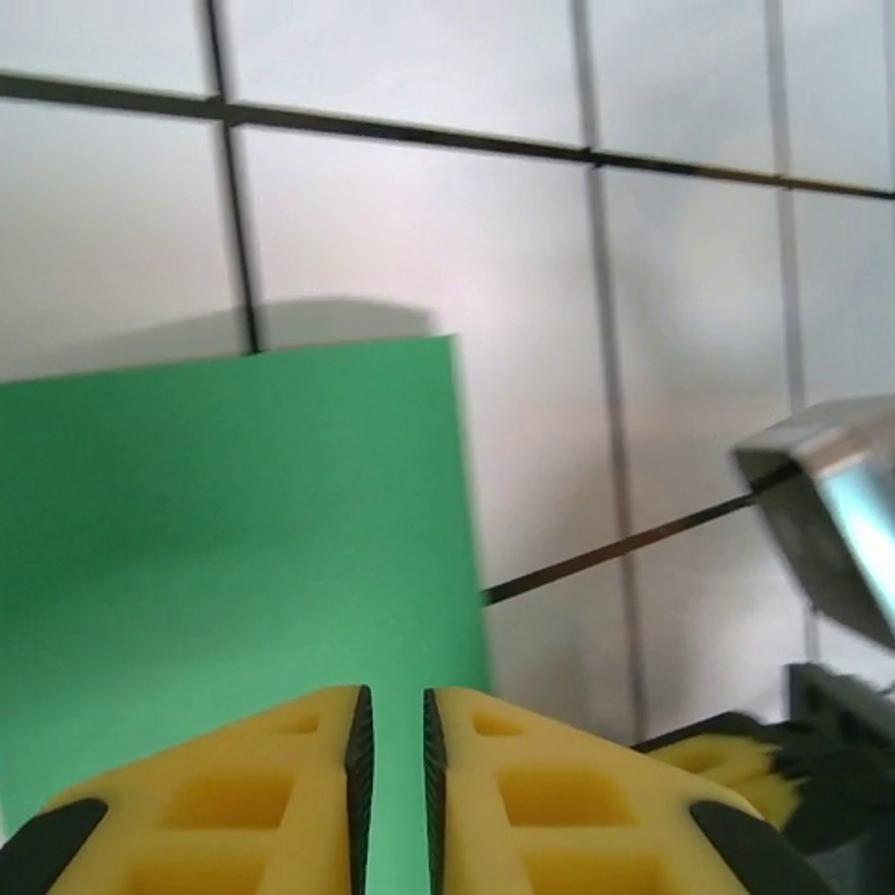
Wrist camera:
How far must the arm move sideways so the gripper is aligned with the green sheet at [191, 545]? Use cm. 3.5 cm to the left
I need the approach-axis distance from the fingertips to the green sheet. Use cm. About 3.5 cm
